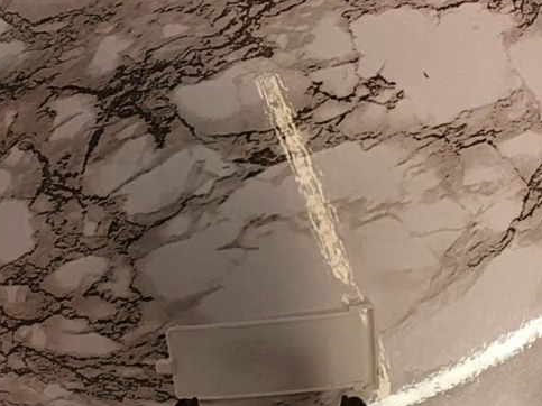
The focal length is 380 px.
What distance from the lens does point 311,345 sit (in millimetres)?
105

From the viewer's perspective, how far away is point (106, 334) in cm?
10.6

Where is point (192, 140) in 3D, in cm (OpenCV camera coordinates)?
(-2.3, -1.8, 10.9)

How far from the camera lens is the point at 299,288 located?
0.347 feet

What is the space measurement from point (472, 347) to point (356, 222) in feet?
0.188

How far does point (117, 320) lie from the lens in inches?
4.18

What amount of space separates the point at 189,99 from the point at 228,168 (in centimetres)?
2.5

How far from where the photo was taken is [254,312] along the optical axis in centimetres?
10.6

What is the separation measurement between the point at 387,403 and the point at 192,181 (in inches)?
3.58

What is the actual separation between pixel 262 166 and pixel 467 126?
0.066 m

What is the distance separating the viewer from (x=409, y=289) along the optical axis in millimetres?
105

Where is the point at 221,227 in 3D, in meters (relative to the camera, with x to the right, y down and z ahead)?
(-0.014, 0.007, 0.107)

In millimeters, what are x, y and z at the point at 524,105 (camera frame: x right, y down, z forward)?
(87, -34, 108)

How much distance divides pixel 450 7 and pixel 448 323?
0.347 ft

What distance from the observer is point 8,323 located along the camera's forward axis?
4.19 inches

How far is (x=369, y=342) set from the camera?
105mm

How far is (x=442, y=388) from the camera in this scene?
103mm

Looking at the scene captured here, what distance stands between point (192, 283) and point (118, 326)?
1.12 inches
